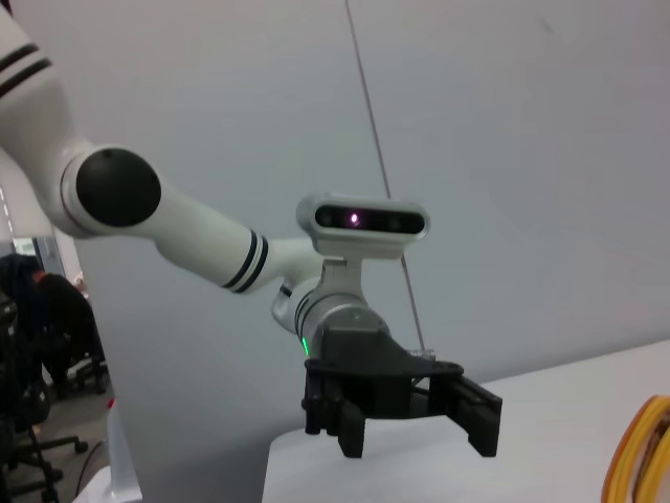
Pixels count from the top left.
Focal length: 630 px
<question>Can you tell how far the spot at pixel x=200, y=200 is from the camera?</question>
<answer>From the viewpoint of this photo, the spot at pixel x=200, y=200 is 80.4 centimeters away.</answer>
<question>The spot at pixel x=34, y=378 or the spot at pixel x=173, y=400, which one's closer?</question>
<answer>Of the spot at pixel x=173, y=400 and the spot at pixel x=34, y=378, nearest the camera position is the spot at pixel x=173, y=400.</answer>
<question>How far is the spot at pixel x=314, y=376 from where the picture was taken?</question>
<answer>Relative to the camera, the spot at pixel x=314, y=376 sits at a depth of 40.2 centimeters.</answer>
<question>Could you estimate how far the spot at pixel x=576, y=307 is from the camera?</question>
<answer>The distance from the camera to the spot at pixel x=576, y=307 comes out to 84.5 centimeters.</answer>
